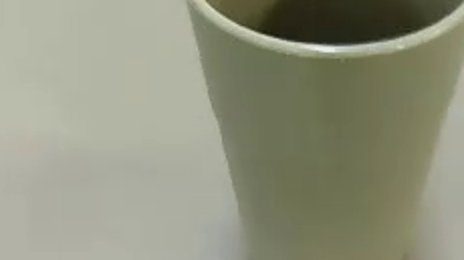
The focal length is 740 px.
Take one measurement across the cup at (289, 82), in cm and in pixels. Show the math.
Physical span: about 7.5 cm
Edges: (201, 57), (441, 127)
Span in pixels = sqrt((441 - 201)^2 + (127 - 57)^2) = 250 px
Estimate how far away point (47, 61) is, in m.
0.407
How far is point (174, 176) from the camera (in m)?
0.346
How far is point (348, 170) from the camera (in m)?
0.213
